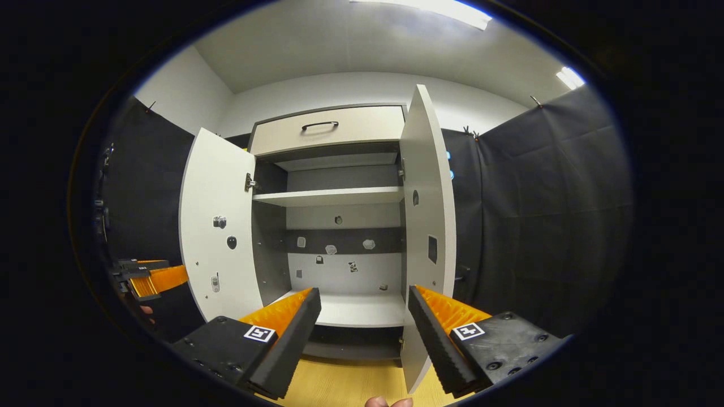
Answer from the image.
Question: The surface at [215, 160] — depth, in centimeters? Don't use digits.
Answer: twenty-nine centimetres

Question: The surface at [515, 234] — depth, in centimeters? Don't use digits.
Answer: sixty-three centimetres

Question: The surface at [430, 274] — depth, in centimeters? Don't use digits.
Answer: twenty-two centimetres

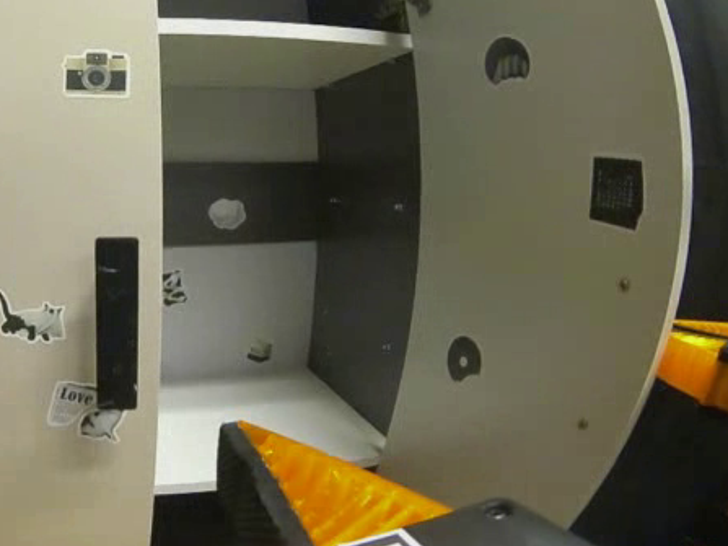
Question: The surface at [341, 189] — depth, in centimeters? Don't use digits.
Answer: seventy centimetres

Question: The surface at [80, 527] — depth, in centimeters? Don't use digits.
Answer: forty centimetres

Question: The surface at [310, 101] — depth, in centimeters? Don't use digits.
Answer: seventy-eight centimetres

